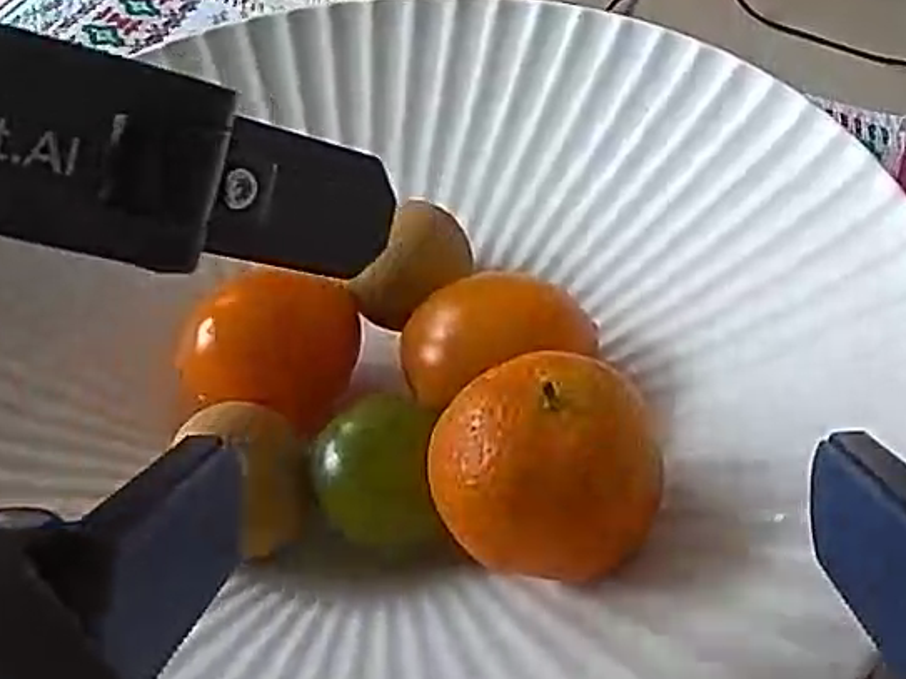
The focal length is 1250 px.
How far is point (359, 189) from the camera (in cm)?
15.4
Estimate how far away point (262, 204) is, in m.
0.14
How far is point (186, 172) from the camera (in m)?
0.13
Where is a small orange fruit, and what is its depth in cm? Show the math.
Position in the image: (539, 467)
Edge pixels: (429, 446), (661, 482)
Size in the image = sqrt((661 - 429)^2 + (482 - 446)^2) = 235 px
Actual size ≈ 3.6 cm
Distance from the camera = focal length * actual size / size in the image = 1250 * 3.6 / 235 = 19.1 cm
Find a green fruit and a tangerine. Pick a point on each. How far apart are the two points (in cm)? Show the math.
Green fruit: pixel (372, 491), depth ≈ 20.1 cm
Tangerine: pixel (271, 341), depth ≈ 22.3 cm
Gap across the image ≈ 3.1 cm
Depth gap = 22.3 - 20.1 = 2.2 cm
Straight-line distance = sqrt(gap across the image^2 + depth gap^2) = sqrt(3.1^2 + 2.2^2) = 3.8 cm
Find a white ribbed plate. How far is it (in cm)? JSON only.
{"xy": [763, 281], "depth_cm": 22.9}
